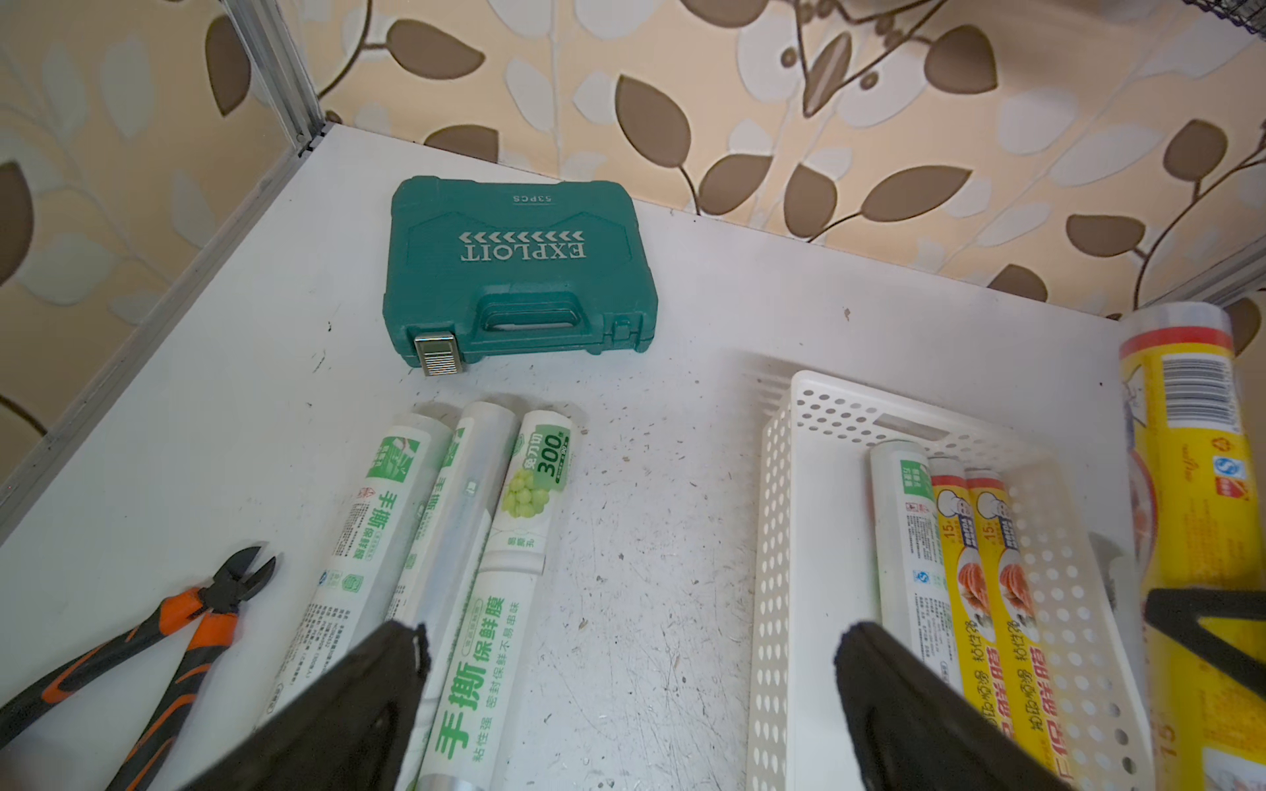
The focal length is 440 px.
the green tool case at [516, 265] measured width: 0.239 m.
